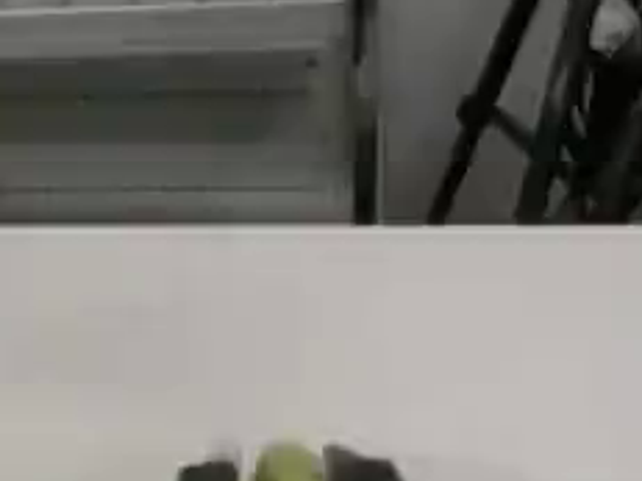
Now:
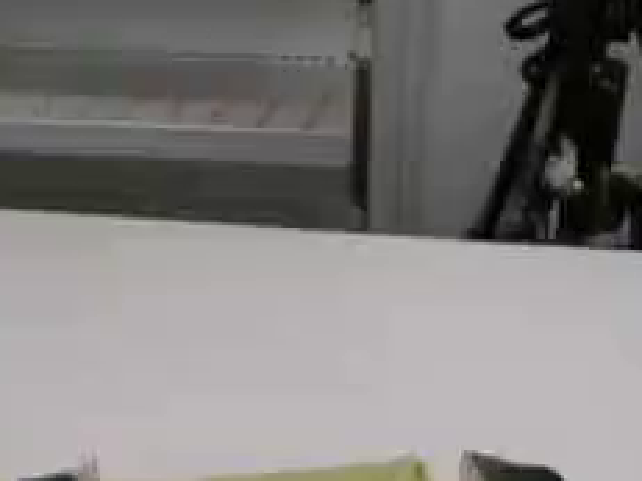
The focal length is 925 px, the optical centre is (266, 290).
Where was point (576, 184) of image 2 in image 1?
out of view
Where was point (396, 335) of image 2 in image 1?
out of view
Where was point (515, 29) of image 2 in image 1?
out of view
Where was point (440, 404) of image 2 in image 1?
out of view
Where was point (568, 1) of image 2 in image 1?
out of view
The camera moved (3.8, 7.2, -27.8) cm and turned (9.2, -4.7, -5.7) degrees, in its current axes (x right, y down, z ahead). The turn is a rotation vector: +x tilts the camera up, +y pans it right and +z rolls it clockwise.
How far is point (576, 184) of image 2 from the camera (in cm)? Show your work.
Match in image 1: out of view, so can't triangulate
Depth: about 101.0 cm
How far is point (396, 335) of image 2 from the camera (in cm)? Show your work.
Match in image 1: out of view, so can't triangulate
Depth: about 46.7 cm
